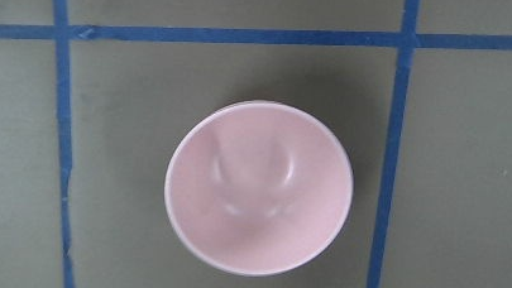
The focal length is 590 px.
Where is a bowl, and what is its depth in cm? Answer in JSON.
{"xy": [259, 180], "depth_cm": 42.7}
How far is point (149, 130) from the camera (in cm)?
42.5
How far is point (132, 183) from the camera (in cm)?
43.8
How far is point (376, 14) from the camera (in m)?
0.39
